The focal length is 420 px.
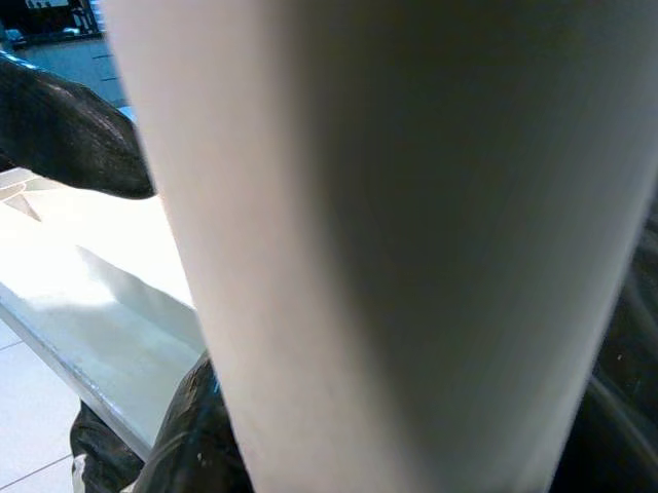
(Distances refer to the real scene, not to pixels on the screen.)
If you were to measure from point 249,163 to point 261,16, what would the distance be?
0.015 metres

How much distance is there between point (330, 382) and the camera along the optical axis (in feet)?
0.179

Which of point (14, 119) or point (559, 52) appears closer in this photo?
point (559, 52)

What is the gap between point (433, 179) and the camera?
4.5cm

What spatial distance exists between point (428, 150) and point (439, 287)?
1.7 centimetres

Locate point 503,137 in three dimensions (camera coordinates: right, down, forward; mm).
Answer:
(19, -11, 44)

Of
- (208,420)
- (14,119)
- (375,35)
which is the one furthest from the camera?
(14,119)

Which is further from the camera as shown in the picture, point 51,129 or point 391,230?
point 51,129

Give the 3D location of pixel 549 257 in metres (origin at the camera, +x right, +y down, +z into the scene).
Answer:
(0.028, 0.002, 0.052)

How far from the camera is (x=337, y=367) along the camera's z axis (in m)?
0.054

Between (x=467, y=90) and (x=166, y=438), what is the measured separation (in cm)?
6.1

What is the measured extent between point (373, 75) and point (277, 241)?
0.86 inches

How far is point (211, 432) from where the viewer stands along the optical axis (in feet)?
0.203

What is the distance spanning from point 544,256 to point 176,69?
0.164 feet

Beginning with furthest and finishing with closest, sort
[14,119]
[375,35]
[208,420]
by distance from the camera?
[14,119]
[208,420]
[375,35]

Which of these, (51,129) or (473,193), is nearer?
(473,193)

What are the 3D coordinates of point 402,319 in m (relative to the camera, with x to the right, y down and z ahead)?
(0.009, 0.010, 0.052)

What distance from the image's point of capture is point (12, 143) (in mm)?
106

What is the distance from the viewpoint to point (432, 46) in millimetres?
40

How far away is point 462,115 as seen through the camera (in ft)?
0.139

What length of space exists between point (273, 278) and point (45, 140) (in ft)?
0.295

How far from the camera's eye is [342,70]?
0.041m

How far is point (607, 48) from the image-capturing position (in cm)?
4.3
